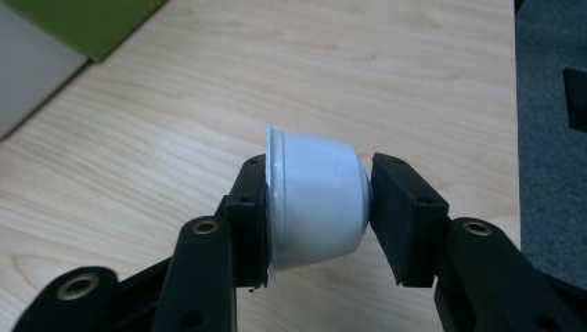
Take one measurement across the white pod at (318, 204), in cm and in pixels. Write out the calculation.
Physical size ≈ 4.0 cm
Edges: (317, 137), (320, 260)
Size in pixels = √((320 − 317)² + (260 − 137)²) = 123 px
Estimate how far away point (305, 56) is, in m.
0.24
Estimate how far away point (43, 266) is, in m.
0.15
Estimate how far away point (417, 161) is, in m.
0.19
